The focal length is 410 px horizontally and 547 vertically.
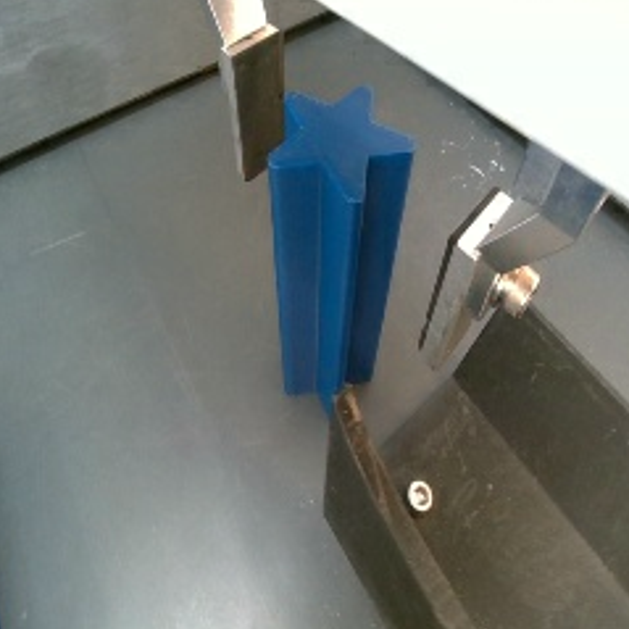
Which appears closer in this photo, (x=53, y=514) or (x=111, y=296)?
(x=53, y=514)

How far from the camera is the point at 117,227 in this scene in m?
0.244

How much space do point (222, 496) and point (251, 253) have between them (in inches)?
4.12

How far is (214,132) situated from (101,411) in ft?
0.538

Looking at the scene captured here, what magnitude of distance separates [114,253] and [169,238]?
1.23 inches

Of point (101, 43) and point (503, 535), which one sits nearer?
point (503, 535)

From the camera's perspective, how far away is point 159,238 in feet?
0.790

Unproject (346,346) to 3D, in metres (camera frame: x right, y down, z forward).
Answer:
(0.012, 0.009, 0.152)

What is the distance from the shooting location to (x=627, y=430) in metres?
0.153

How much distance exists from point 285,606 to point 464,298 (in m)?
0.109

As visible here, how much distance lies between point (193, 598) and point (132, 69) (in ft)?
0.865

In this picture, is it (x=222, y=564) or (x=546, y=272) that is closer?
(x=222, y=564)

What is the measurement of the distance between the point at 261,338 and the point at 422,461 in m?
0.089

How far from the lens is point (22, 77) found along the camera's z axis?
261 mm

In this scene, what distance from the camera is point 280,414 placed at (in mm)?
191

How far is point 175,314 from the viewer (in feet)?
0.709

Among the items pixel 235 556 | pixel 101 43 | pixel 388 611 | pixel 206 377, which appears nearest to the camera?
pixel 388 611

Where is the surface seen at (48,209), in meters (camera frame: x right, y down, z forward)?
(-0.163, -0.048, 0.250)

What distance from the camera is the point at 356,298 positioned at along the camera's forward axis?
0.515 ft

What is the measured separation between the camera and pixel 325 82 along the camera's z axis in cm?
31.8

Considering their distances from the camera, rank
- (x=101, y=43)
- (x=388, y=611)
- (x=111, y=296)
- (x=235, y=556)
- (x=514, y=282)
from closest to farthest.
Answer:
(x=514, y=282), (x=388, y=611), (x=235, y=556), (x=111, y=296), (x=101, y=43)

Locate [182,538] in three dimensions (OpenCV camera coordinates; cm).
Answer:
(-5.3, 6.8, 16.5)

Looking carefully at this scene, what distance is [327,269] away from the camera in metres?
0.137
